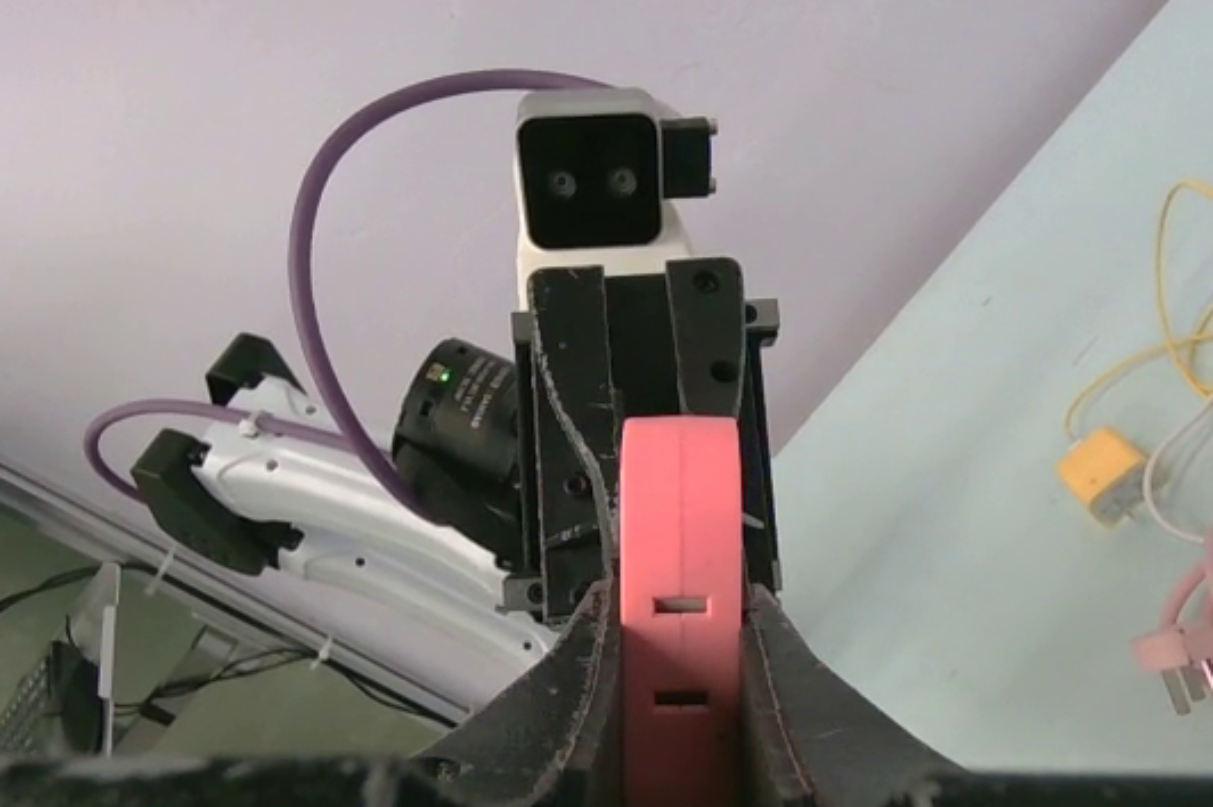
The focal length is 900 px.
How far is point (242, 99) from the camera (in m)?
0.68
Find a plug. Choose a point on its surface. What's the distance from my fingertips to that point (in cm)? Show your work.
Where the fingertips would meet: pixel (686, 601), depth ~ 14.9 cm
Plug: pixel (1102, 470), depth ~ 49.6 cm
Forward = object depth - fingertip depth = 49.6 - 14.9 = 34.7 cm
Right of the fingertips ~ 22.9 cm
Down from the fingertips ~ -3.3 cm
Distance = sqrt(forward**2 + right**2 + down**2) = sqrt(34.7**2 + 22.9**2 + (-3.3)**2) = 41.7 cm
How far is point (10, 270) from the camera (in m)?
0.68
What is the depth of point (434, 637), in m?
0.87
